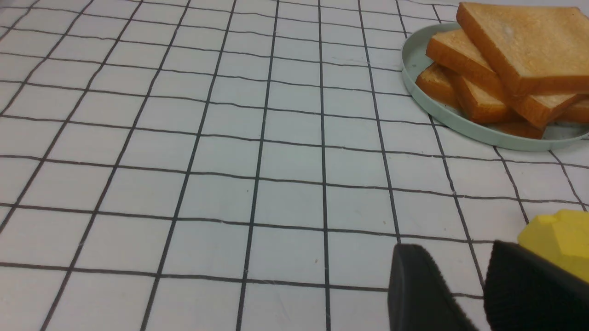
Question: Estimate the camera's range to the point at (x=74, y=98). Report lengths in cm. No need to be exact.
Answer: roughly 32cm

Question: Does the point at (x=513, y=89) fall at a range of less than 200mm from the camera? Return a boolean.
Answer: false

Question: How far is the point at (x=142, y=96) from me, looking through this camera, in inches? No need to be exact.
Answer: roughly 13in

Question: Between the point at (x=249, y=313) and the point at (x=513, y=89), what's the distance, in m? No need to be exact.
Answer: roughly 0.25m

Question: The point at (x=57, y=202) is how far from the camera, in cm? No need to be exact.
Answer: roughly 25cm

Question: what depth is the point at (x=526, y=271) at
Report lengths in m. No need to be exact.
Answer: roughly 0.10m

